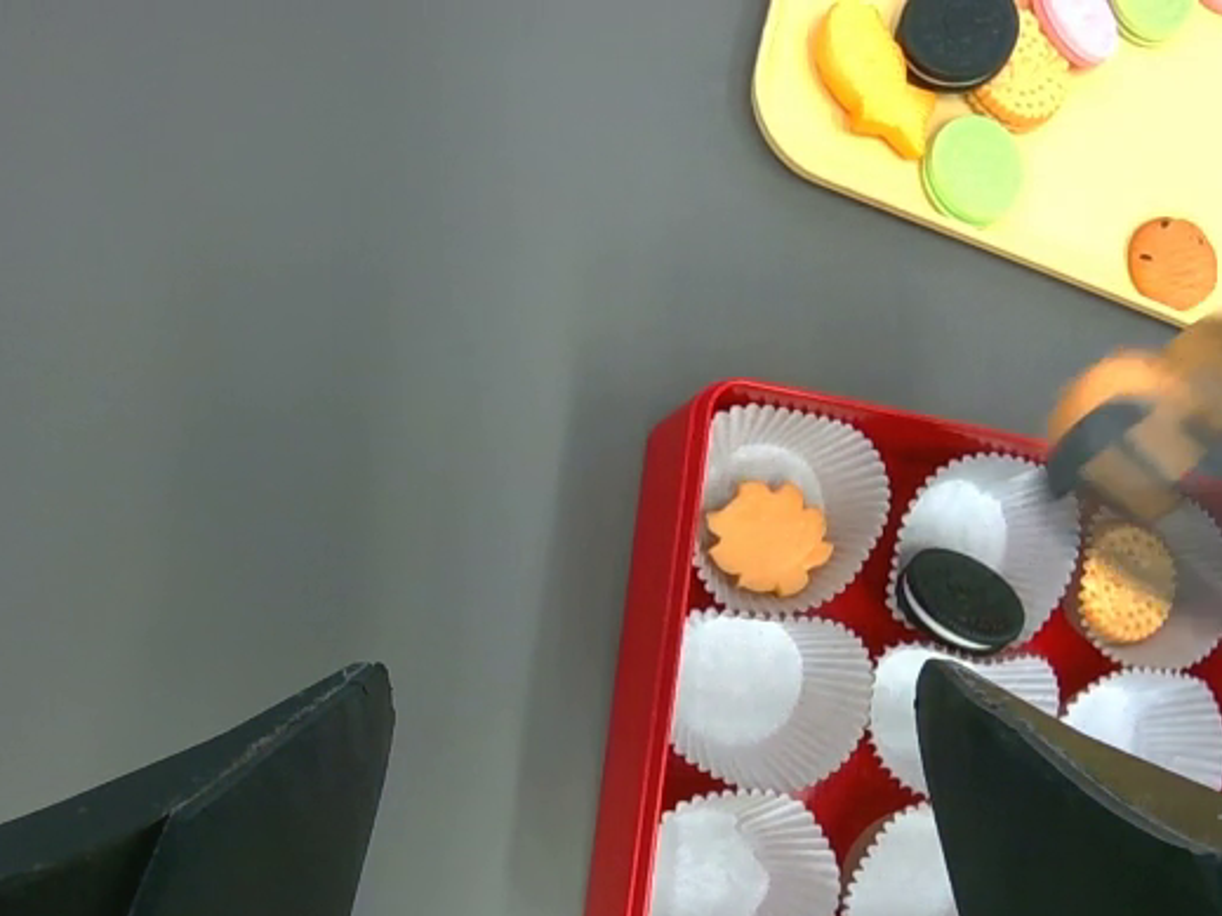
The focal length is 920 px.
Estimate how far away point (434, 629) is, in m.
0.31
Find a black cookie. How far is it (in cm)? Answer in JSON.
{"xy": [954, 599], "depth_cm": 33.4}
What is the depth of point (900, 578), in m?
0.33
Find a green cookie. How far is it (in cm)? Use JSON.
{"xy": [971, 170], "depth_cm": 36.5}
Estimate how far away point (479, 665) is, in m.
0.32
